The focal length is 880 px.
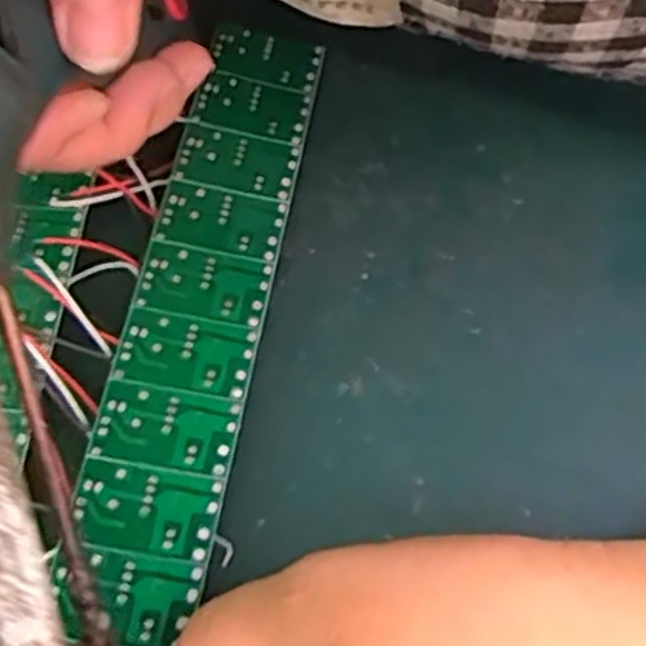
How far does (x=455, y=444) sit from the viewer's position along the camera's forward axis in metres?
0.237

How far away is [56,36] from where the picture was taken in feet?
0.630

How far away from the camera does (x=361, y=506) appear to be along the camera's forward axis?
23.4 cm

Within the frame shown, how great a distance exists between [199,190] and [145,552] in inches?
3.91

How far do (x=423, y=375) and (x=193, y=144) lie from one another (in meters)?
0.097

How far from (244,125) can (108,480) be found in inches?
4.32

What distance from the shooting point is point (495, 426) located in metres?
0.236

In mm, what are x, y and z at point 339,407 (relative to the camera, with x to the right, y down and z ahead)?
(5, 22, 244)

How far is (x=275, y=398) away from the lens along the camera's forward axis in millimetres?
247

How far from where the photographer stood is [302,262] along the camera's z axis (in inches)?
10.34

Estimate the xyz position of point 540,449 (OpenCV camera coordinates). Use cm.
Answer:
(5.7, 3.3, 23.1)

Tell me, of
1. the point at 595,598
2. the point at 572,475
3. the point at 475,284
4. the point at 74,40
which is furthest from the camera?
the point at 475,284

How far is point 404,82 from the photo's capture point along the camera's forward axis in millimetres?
284

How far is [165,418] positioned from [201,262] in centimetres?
4.4

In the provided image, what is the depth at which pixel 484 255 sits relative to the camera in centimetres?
25.5

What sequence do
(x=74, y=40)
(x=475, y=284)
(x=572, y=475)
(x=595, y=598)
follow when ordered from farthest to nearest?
(x=475, y=284) > (x=572, y=475) > (x=74, y=40) > (x=595, y=598)

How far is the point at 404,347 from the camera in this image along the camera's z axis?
0.815 feet

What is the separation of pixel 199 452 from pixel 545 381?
93 mm

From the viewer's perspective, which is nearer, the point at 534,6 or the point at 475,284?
the point at 534,6

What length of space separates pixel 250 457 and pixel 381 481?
1.39 inches

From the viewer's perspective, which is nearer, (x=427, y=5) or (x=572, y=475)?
(x=427, y=5)

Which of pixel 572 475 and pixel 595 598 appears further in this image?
pixel 572 475

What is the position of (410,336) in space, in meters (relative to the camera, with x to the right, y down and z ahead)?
(0.025, 0.003, 0.249)
